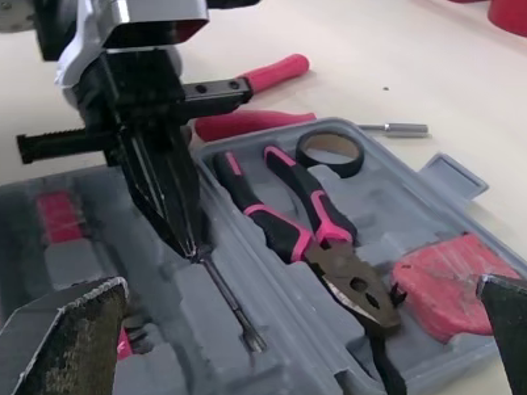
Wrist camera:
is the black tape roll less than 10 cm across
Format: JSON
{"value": true}
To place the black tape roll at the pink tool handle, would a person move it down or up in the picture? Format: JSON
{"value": "up"}
